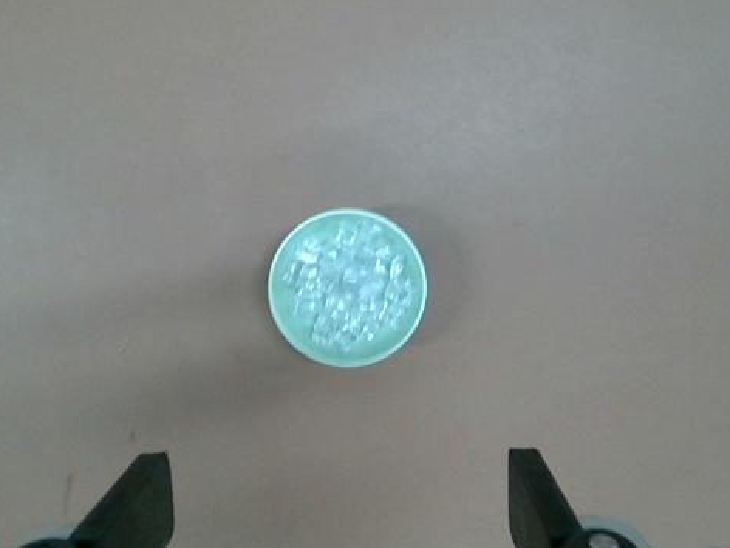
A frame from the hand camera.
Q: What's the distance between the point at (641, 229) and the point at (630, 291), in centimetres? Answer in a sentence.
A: The actual distance between the point at (641, 229) and the point at (630, 291) is close to 5.8 cm.
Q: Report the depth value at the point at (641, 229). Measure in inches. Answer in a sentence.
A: The distance between the lens and the point at (641, 229) is 21.4 in.
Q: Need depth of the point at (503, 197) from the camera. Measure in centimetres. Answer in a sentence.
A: From the viewpoint of this photo, the point at (503, 197) is 54.4 cm away.
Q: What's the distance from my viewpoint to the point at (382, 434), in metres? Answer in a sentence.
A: The estimated depth of the point at (382, 434) from the camera is 0.581 m.
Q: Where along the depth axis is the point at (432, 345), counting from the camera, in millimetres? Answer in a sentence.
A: From the viewpoint of this photo, the point at (432, 345) is 567 mm away.
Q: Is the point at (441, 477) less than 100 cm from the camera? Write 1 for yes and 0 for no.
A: 1
